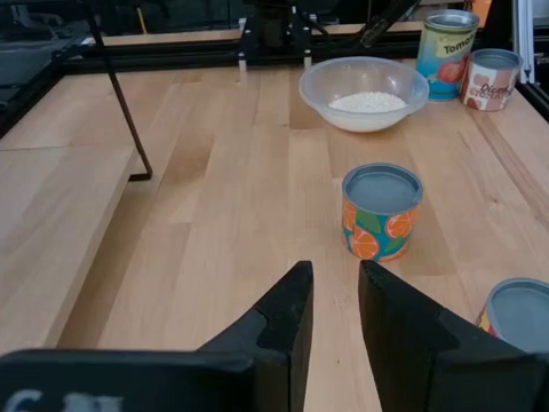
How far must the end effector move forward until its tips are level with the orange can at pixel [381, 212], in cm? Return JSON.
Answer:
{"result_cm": 17.6}
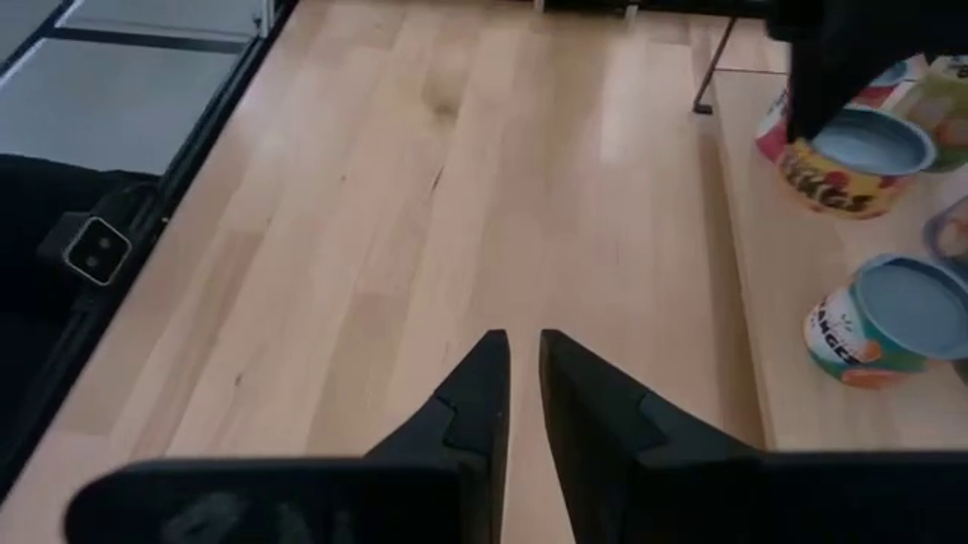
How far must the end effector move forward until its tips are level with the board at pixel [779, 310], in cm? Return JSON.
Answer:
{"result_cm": 20.3}
